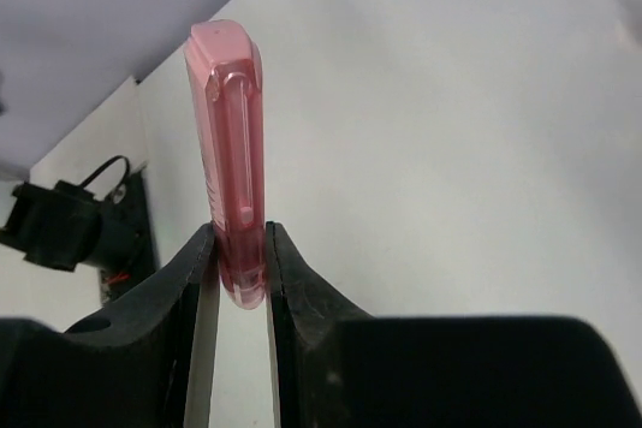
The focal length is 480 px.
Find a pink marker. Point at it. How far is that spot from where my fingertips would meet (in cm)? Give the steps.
Where the fingertips would meet: at (244, 233), depth ~ 14.9 cm
Pink marker: at (223, 57), depth ~ 9.5 cm
Ahead = object depth - fingertip depth = 9.5 - 14.9 = -5.4 cm
Right of the fingertips ~ -0.2 cm
Down from the fingertips ~ -4.2 cm
Total distance = sqrt(ahead**2 + right**2 + down**2) = sqrt((-5.4)**2 + (-0.2)**2 + (-4.2)**2) = 6.8 cm
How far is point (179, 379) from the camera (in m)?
0.07
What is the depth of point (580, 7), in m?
0.34
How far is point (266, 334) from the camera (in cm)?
41.1
